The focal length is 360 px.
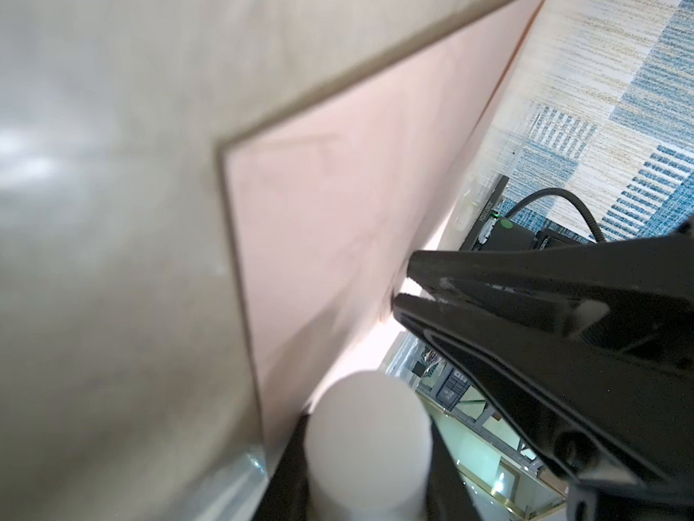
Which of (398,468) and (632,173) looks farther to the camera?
(632,173)

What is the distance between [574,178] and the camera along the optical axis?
2.109 ft

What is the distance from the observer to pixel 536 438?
0.407ft

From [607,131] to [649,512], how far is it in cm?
65.3

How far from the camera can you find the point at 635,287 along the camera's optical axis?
0.317 feet

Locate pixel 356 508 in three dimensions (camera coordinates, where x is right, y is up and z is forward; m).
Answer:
(0.002, -0.039, 0.065)

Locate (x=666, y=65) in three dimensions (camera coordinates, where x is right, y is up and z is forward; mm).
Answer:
(468, 267, 479)

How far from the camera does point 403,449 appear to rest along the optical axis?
68mm

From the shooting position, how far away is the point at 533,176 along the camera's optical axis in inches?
27.08

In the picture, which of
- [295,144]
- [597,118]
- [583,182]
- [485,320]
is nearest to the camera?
[295,144]

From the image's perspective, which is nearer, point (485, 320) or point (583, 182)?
point (485, 320)

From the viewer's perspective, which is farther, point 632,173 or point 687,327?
point 632,173

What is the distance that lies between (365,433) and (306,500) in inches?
0.87

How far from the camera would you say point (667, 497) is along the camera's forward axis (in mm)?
84

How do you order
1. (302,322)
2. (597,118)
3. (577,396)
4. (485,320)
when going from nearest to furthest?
(302,322) → (577,396) → (485,320) → (597,118)

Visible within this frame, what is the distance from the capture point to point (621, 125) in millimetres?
552

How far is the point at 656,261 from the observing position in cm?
9.8

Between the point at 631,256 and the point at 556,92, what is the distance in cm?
61.9

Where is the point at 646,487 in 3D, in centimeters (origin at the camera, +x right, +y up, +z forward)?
(7.2, -5.1, 8.8)

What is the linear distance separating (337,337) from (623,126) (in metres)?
0.686

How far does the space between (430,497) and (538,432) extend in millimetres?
69

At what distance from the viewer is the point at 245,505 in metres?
0.093
